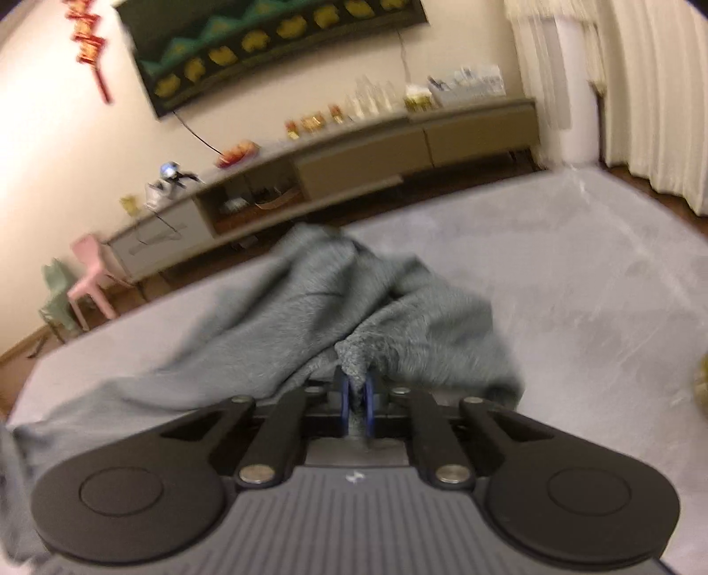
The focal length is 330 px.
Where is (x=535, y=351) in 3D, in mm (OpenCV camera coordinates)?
(143, 39, 237)

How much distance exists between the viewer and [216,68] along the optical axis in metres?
1.17

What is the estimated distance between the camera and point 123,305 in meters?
1.76

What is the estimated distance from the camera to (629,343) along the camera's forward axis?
20.6cm

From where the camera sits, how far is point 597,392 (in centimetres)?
19.0

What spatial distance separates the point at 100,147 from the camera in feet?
4.41

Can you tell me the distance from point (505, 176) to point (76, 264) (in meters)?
2.90

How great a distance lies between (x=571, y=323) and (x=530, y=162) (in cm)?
168.0

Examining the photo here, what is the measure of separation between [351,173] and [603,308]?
4.219 ft

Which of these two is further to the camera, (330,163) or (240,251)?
(240,251)

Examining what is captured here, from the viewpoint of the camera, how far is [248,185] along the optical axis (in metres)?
1.58

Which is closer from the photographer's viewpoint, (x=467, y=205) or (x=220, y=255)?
(x=467, y=205)

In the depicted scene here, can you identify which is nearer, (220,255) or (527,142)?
(527,142)

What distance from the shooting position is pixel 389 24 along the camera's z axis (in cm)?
114.4

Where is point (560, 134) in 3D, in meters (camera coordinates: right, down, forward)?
(1.017, -0.847, 1.263)

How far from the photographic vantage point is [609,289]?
25.4 centimetres

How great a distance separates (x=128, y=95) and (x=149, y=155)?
0.41m
